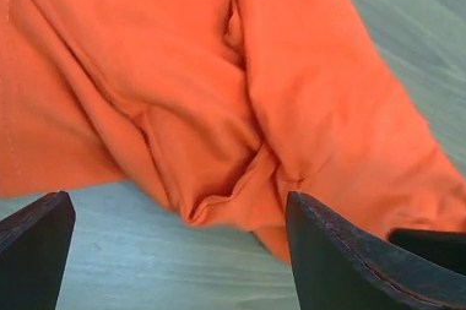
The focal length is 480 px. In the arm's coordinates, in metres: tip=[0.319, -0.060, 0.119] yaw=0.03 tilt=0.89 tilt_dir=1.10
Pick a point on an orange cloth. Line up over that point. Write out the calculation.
Orange cloth: pixel (162, 36)
Spot straight below the gripper: (79, 158)
Offset right in the image ≈ 0.040 m
Offset up in the image ≈ 0.061 m
Image right, in the arm's axes = (cos(yaw), sin(yaw)) = (cos(0.03), sin(0.03)) = (1.000, 0.030)
Image up, in the arm's axes = (-sin(yaw), cos(yaw)) = (-0.030, 1.000)
Move = offset right · image right + offset up · image up = 0.040 · (1.000, 0.030) + 0.061 · (-0.030, 1.000) = (0.038, 0.062) m
Goal = tip + move = (0.319, -0.060) + (0.038, 0.062) = (0.357, 0.002) m
Distance to move = √(0.038² + 0.062²) = 0.073 m
Lined up before the move (within 0.02 m)? 0.073 ≥ 0.02, so no
